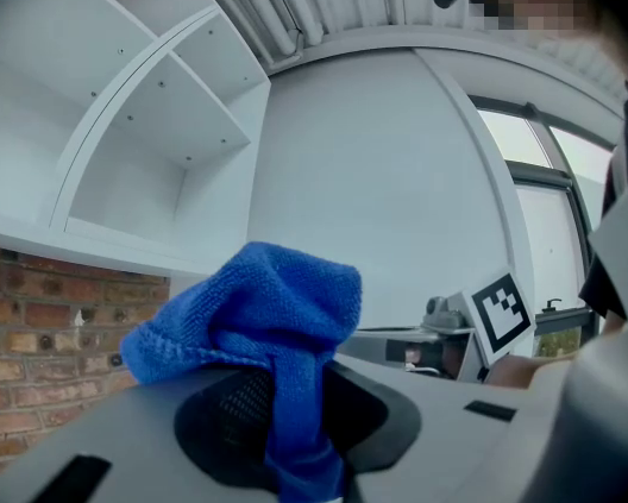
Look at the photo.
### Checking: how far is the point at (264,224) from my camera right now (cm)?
72.7

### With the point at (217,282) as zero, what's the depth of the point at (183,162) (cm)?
33.1

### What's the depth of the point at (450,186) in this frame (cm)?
58.4

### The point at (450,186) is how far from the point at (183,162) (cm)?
88.5

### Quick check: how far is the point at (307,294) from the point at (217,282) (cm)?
4.3

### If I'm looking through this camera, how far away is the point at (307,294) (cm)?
8.6

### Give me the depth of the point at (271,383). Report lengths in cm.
7.3

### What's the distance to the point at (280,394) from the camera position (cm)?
6.9

